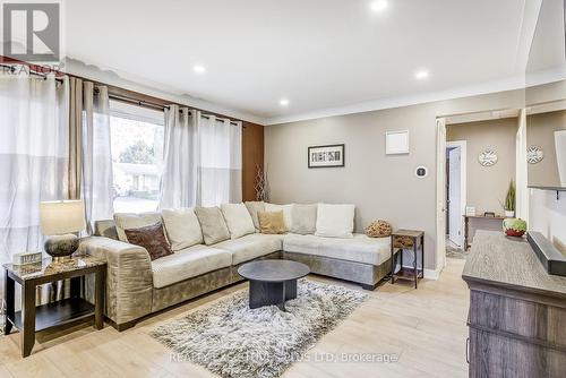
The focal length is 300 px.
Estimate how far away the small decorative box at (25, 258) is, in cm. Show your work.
Edge pixels: (12, 260), (42, 257)
Real size ≈ 24.3 cm
Size in the image = √((42 - 12)² + (260 - 257)²) = 30 px
Depth = focal length · real size / size in the image = 300 · 24.3 / 30 = 243.0 cm
